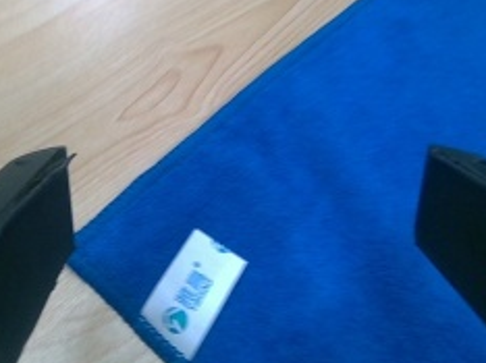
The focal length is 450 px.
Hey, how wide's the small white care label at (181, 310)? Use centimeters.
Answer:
Probably around 2.2 centimeters.
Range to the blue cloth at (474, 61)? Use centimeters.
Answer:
It's about 22.1 centimeters away.
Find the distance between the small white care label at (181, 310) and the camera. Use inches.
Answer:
Approximately 5.8 inches.
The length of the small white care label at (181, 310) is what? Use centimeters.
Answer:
I'd guess 3.5 centimeters.
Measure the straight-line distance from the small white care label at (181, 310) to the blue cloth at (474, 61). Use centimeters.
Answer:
18.6 centimeters or so.
